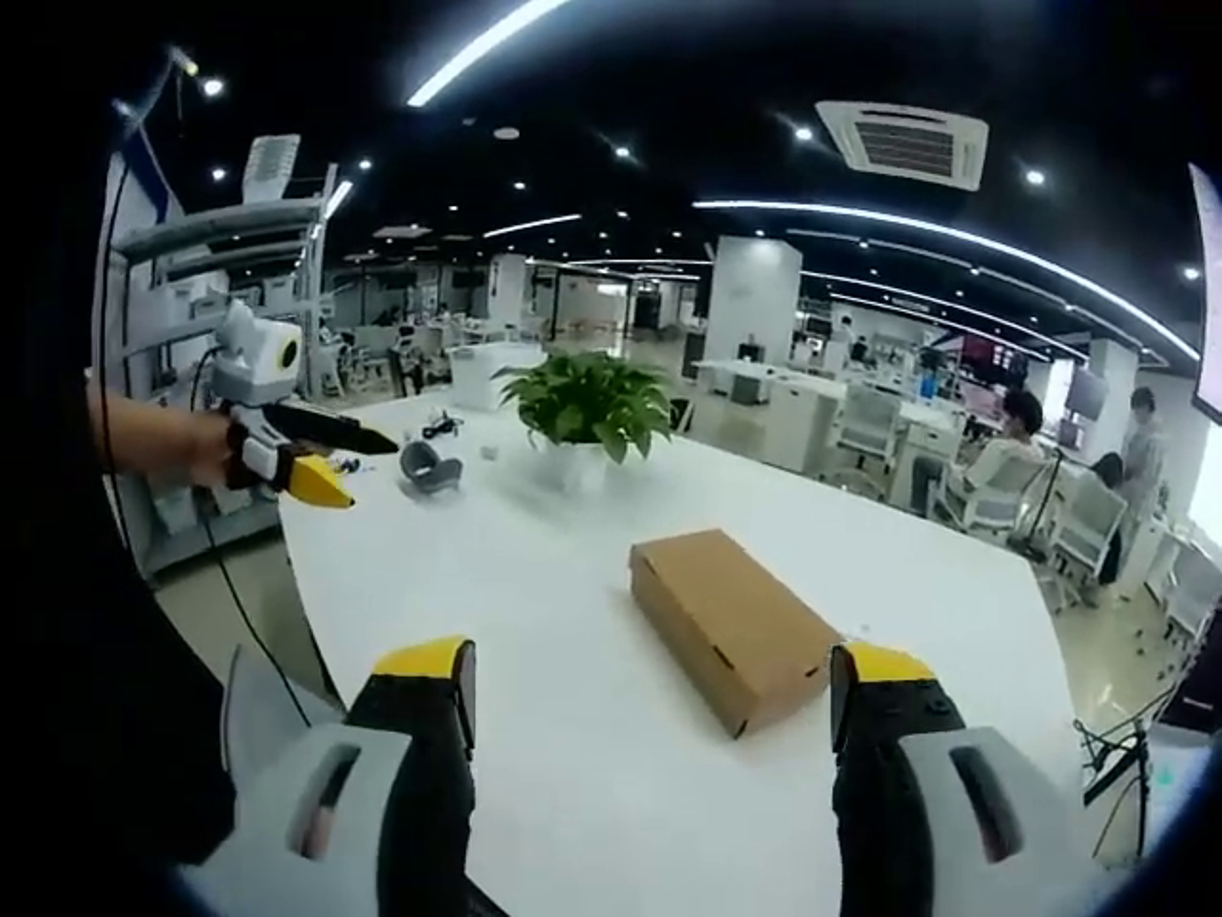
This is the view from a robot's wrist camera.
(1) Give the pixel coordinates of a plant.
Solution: (587,398)
